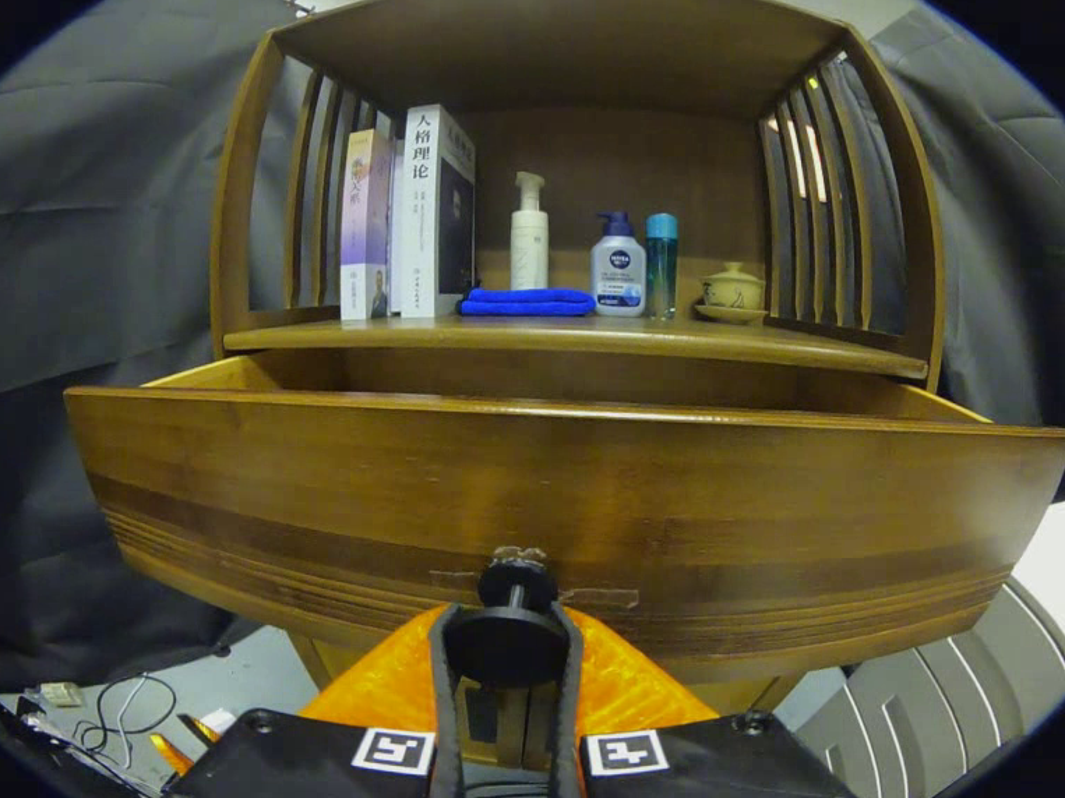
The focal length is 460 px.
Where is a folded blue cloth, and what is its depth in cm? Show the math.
Pixel: (528, 304)
Edge pixels: (461, 302), (593, 302)
Apparent size = 593 − 461 = 132 px
Real size ≈ 13.3 cm
Distance from the camera = focal length × real size ÷ apparent size = 460 × 13.3 ÷ 132 = 46.3 cm
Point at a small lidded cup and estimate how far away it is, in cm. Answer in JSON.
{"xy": [733, 288], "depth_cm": 46.2}
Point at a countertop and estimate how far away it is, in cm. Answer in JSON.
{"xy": [577, 334], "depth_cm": 26.9}
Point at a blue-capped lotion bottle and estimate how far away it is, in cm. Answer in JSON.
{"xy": [617, 269], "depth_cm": 46.5}
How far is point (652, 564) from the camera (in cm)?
15.7
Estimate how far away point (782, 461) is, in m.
0.14
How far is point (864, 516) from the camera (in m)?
0.14
